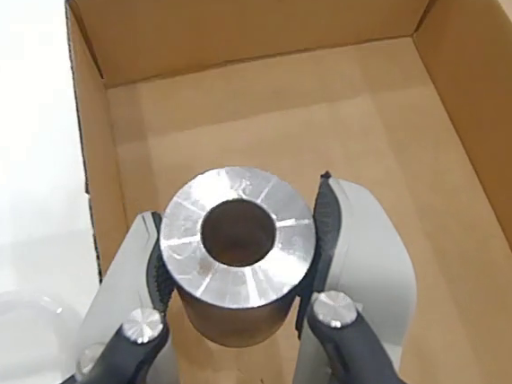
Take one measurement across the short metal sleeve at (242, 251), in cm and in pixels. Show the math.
Actual size ~ 3.8 cm
Edges: (175, 283), (313, 220)
Size in the image = sqrt((313 - 175)**2 + (283 - 220)**2) = 152 px
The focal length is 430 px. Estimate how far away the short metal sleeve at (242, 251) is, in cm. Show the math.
Depth = focal length * actual size / size in the image = 430 * 3.8 / 152 = 10.8 cm
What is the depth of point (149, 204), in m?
0.230
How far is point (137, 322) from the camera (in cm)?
8.7
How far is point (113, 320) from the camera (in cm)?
9.2
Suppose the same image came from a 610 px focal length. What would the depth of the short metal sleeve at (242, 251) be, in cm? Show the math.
Depth = focal length * actual size / size in the image = 610 * 3.8 / 152 = 15.2 cm
